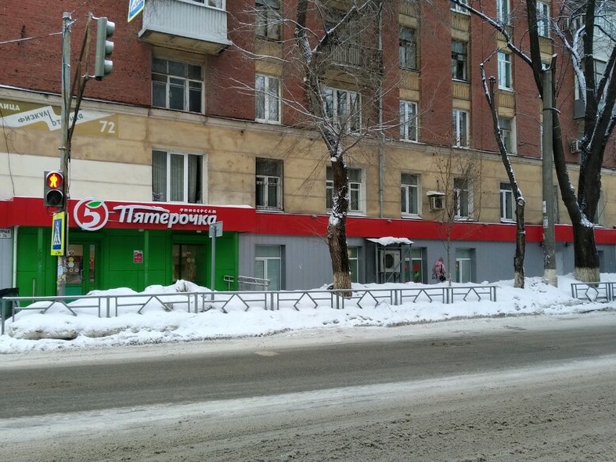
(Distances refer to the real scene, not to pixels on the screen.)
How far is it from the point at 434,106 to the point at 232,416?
21.7 metres

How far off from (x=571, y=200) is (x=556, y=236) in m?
8.80

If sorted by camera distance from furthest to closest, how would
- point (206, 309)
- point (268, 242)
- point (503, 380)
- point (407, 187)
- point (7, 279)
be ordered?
point (407, 187) → point (268, 242) → point (7, 279) → point (206, 309) → point (503, 380)

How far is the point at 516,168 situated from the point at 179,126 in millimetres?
16806

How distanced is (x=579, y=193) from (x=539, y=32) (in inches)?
422

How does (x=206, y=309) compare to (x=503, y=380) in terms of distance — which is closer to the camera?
(x=503, y=380)

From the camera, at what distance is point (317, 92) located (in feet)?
51.6

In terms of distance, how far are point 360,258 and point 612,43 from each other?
1661 centimetres

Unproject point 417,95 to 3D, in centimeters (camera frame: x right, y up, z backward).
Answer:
(488, 606, -2497)

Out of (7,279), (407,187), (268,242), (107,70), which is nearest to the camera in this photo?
(107,70)

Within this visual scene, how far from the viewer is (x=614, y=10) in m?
24.8

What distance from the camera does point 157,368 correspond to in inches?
327

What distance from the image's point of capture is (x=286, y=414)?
18.9 ft

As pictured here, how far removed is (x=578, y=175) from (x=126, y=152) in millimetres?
23559

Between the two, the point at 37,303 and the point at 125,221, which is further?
the point at 125,221

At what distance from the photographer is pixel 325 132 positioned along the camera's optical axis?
1565 centimetres

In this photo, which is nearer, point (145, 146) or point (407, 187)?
point (145, 146)

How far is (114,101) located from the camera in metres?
18.2

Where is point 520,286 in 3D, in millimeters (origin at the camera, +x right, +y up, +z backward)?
(7334, -1912, -19452)

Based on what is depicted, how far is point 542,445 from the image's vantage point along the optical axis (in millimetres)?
4936

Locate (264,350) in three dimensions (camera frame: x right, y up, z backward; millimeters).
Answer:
(-803, -2176, -10100)

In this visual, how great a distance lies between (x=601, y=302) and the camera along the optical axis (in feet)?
60.0

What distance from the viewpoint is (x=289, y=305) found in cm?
1536
